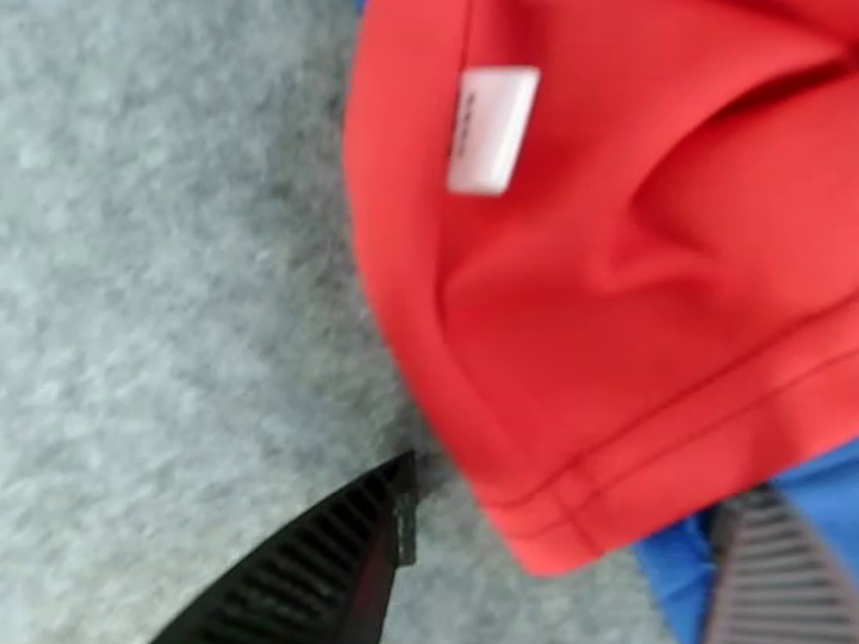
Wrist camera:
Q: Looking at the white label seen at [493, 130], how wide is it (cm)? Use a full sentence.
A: Side to side, the width of the white label seen at [493, 130] is about 1.1 centimetres.
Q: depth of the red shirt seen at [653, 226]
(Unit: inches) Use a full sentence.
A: Measured from the camera, the red shirt seen at [653, 226] is 4.2 inches away.
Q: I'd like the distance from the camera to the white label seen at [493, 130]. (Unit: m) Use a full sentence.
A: The white label seen at [493, 130] is at a depth of 0.104 metres.
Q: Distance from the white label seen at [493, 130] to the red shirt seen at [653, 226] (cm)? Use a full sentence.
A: The red shirt seen at [653, 226] and the white label seen at [493, 130] are 2.8 centimetres apart.
